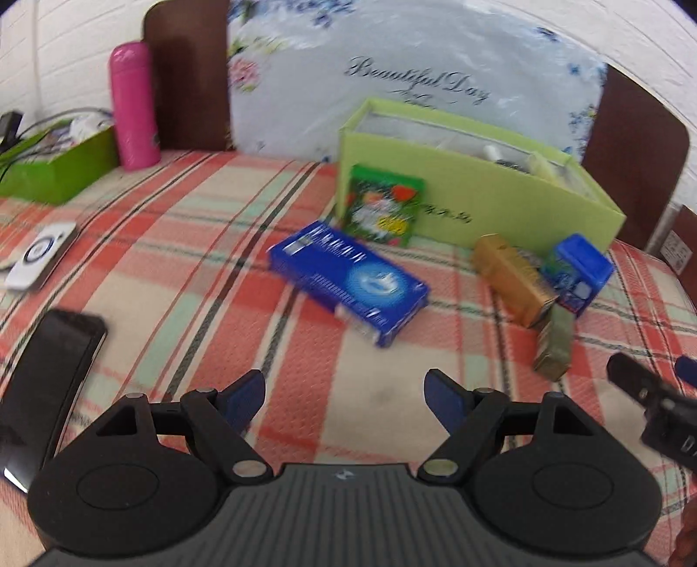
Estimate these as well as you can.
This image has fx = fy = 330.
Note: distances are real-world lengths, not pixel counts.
range point (x=318, y=148) to point (x=421, y=407):
35.4cm
range point (x=438, y=456) to point (x=326, y=286):
16.0cm
range point (x=308, y=210) to point (x=232, y=397):
23.3cm
estimated depth of point (x=232, y=397):
10.3cm
further back: point (x=438, y=456) or point (x=308, y=210):
point (x=308, y=210)
point (x=326, y=286) distance from viewpoint:
21.5cm
point (x=318, y=148) or point (x=421, y=407) nearer camera:
point (x=421, y=407)
